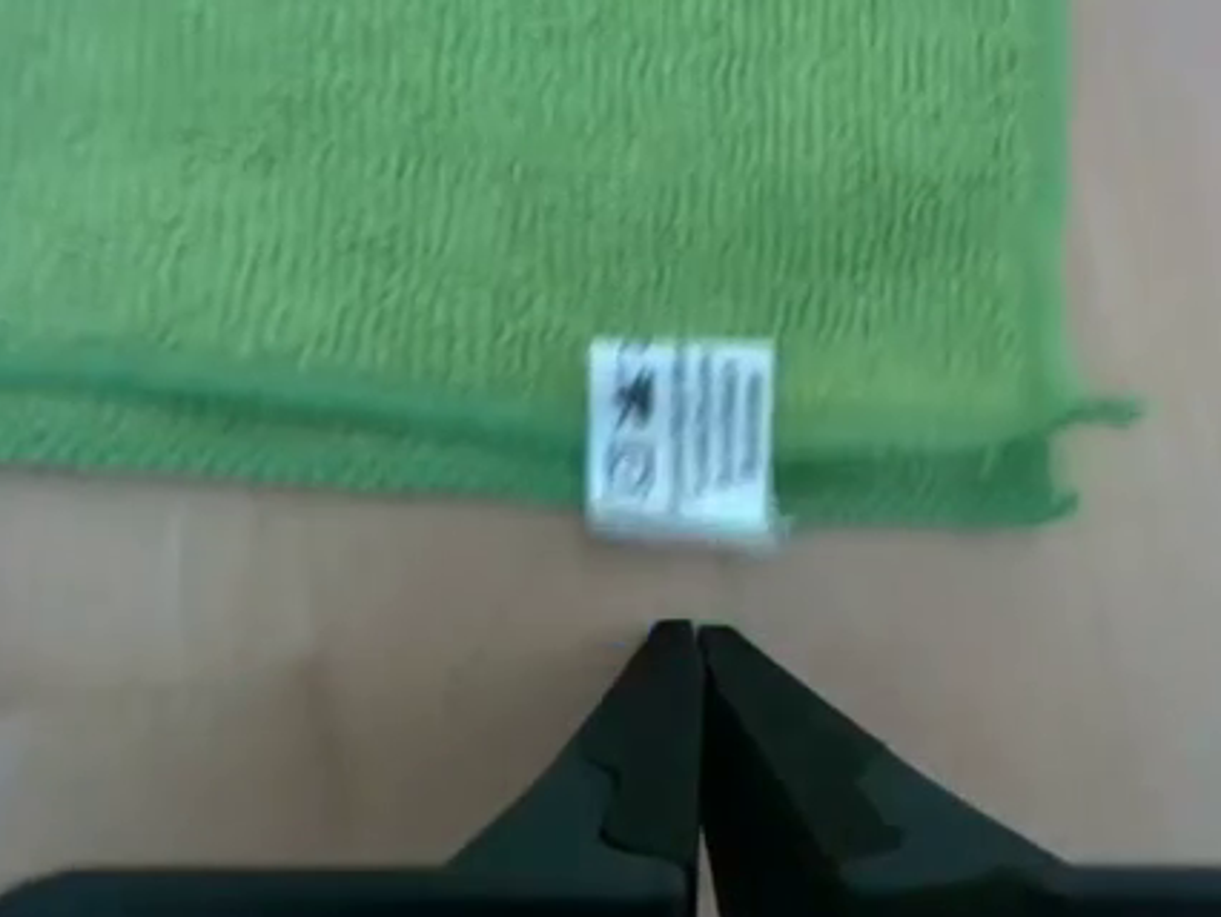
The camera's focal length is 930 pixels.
**Question:** Camera-to-green towel range?
**Answer:** 96 millimeters.

**Question:** Where along the depth axis is the white label at (677, 391), counting from the camera?
**Answer:** 96 millimeters.

**Question:** What gripper opening do I need for the white label at (677, 391)?
**Answer:** 19 millimeters.

